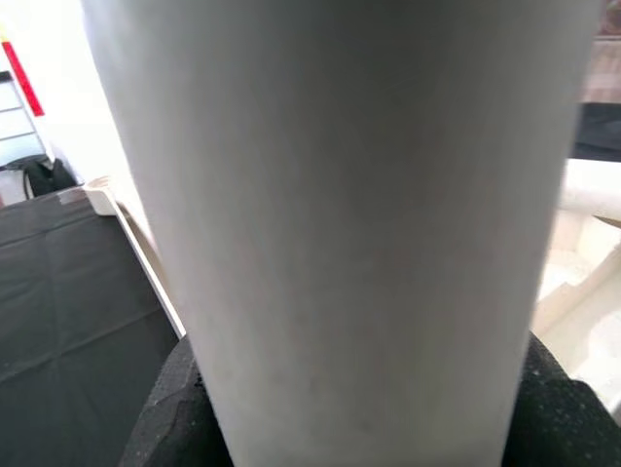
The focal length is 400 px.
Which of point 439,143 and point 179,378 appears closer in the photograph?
point 439,143

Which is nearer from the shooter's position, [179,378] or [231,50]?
[231,50]

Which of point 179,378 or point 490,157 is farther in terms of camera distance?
point 179,378

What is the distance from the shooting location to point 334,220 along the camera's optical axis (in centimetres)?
4.6

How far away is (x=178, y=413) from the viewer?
61mm

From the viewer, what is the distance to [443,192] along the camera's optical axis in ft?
0.143

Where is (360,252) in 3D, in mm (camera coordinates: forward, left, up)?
(47, -6, -2)

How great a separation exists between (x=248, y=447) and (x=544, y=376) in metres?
0.049

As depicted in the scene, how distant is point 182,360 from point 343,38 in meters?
0.059

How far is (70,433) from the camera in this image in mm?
265

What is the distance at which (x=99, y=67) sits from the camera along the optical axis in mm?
48

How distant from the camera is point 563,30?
0.127 ft

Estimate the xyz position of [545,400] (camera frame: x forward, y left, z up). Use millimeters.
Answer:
(62, -37, -26)

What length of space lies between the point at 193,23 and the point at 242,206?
0.065 ft

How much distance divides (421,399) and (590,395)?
2.8 cm

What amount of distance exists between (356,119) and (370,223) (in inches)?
0.46

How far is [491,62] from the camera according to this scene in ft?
0.127

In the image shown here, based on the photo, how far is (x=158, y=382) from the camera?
0.216ft

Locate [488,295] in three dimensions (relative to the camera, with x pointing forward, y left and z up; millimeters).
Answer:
(50, -23, -8)

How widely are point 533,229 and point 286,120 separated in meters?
0.033

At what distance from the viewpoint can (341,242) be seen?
46 mm
